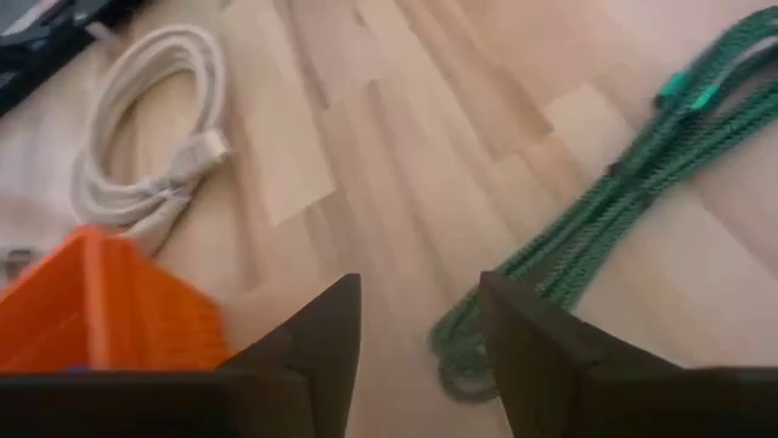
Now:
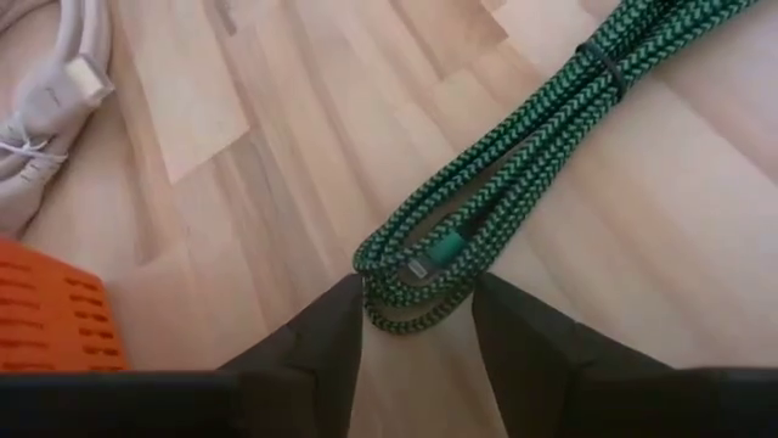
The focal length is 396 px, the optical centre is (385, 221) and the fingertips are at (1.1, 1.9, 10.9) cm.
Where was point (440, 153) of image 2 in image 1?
[492, 224]
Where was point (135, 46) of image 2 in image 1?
[246, 112]
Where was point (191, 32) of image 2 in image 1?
[292, 104]
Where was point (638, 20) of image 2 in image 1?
[658, 144]
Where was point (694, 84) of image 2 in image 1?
[716, 188]
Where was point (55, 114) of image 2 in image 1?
[190, 169]
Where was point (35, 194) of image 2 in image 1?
[166, 226]
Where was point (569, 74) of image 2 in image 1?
[604, 190]
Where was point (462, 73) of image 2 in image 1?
[513, 158]
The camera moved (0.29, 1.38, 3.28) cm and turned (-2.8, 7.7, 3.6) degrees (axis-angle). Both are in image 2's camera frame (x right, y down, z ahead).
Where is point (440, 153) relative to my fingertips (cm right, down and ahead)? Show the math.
Same point in image 1: (492, 224)
Lens distortion: small
Corrected for the turn = (492, 224) rotated by (2.8, -7.7, -3.6) degrees = (436, 200)
Parallax in y = 200 - 153 = 47 px
Pixels from centre = 200 - 221 = -21 px
Depth = (focal length * move down - pixels from centre * move ahead) / parallax = (396 * 1.38 - (-21) * 3.28) / 47 = (546.48 - (-68.88)) / 47 = 615.36 / 47 = 13.1 cm
Right of the camera = (x - centre x) * depth / focal length = (440 - 385) * 13.1 / 396 = 1.8 cm
Down from the camera = (y - centre y) * depth / focal length = (153 - 221) * 13.1 / 396 = -2.2 cm
Offset = (right, down, depth) - fingertips = (1.8, -2.2, 13.1) - (1.1, 1.9, 10.9) = (0.7, -4.1, 2.2) cm
Between the fingers? no
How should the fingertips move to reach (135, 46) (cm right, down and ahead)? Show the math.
Same point in image 1: (246, 112)
Lens distortion: small
Corrected for the turn = (246, 112) rotated by (2.8, -7.7, -3.6) degrees = (172, 95)
Parallax in y = 95 - 46 = 49 px
Pixels from centre = 95 - 221 = -126 px
Depth = (focal length * move down - pixels from centre * move ahead) / parallax = (396 * 1.38 - (-126) * 3.28) / 49 = (546.48 - (-413.28)) / 49 = 959.76 / 49 = 19.6 cm
Right of the camera: about -12.5 cm
Down from the camera: about -8.8 cm
Offset = (right, down, depth) - fingertips = (-12.5, -8.8, 19.6) - (1.1, 1.9, 10.9) = (-13.6, -10.7, 8.7) cm
Between the fingers? no
